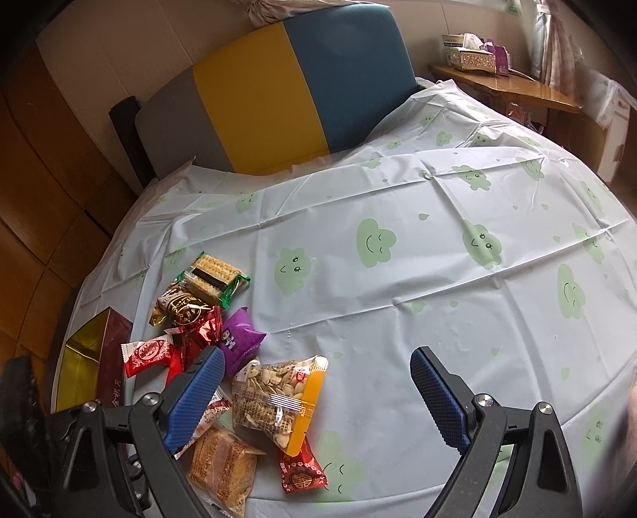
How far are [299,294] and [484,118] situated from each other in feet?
1.861

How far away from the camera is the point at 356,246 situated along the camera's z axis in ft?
0.879

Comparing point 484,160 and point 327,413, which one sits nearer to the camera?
point 327,413

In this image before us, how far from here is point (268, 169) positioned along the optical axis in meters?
0.841

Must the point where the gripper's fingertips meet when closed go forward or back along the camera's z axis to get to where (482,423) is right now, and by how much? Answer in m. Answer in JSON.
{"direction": "back", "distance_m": 0.077}

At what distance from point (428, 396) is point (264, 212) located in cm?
32.9

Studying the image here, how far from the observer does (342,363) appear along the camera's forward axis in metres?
0.202

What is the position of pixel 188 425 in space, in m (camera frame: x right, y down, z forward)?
(-0.047, 0.053, 0.068)

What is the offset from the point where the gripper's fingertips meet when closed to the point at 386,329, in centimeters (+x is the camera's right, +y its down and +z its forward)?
(6.1, 0.9, 7.8)

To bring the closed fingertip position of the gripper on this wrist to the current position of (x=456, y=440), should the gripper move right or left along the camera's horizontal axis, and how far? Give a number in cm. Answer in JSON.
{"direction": "right", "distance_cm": 4.5}

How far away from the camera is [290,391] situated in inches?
6.54

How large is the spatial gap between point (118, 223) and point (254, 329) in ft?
4.714

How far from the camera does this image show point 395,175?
0.316 m

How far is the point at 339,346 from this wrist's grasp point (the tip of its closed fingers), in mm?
88

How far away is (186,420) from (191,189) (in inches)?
29.01

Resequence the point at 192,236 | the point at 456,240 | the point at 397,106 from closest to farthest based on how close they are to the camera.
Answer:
1. the point at 456,240
2. the point at 192,236
3. the point at 397,106

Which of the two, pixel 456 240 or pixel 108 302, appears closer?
pixel 456 240

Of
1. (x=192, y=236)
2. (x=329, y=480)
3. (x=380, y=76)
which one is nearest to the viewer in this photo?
(x=329, y=480)

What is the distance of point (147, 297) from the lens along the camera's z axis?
1.127 ft

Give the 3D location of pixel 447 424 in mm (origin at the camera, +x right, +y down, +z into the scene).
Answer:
(46, 52, 66)

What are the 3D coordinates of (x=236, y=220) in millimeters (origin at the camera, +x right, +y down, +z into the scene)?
(-126, -91, 367)

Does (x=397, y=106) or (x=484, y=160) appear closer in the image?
(x=484, y=160)

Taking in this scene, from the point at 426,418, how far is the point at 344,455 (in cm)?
7.0

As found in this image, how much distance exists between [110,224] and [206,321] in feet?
4.467

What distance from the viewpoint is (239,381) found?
0.190m

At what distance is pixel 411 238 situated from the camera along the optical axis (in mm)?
252

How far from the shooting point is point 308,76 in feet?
1.978
